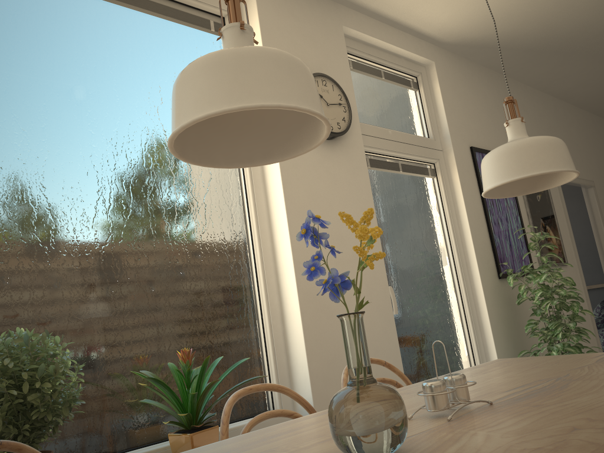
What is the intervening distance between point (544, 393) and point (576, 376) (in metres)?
0.21

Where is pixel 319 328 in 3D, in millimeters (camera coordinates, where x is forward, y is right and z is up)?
(2501, 83, -505)

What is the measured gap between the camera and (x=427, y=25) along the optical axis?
367 cm

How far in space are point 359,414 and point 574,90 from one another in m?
5.49

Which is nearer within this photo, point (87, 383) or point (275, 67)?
point (275, 67)

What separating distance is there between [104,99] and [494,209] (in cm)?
285

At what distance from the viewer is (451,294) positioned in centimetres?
350

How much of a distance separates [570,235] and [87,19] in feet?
14.1

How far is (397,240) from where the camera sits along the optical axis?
3262 mm

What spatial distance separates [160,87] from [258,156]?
1799 mm

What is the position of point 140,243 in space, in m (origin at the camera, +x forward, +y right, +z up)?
(2.20, -0.68, -0.09)

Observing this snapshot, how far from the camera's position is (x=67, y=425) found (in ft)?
6.07

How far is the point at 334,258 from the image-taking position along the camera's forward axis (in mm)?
2684

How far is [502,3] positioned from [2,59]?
3.05 meters

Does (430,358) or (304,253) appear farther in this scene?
(430,358)

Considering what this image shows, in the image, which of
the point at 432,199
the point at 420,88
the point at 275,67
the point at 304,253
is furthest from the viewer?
the point at 420,88

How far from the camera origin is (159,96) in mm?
2441

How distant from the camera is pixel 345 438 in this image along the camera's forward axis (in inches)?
29.4

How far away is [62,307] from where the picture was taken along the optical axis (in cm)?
194

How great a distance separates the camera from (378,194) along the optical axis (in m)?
3.25

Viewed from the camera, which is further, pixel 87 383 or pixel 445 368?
pixel 445 368

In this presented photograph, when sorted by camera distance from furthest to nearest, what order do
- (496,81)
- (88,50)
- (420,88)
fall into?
(496,81) → (420,88) → (88,50)

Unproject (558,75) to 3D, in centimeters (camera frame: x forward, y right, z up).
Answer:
(484, 238, 136)
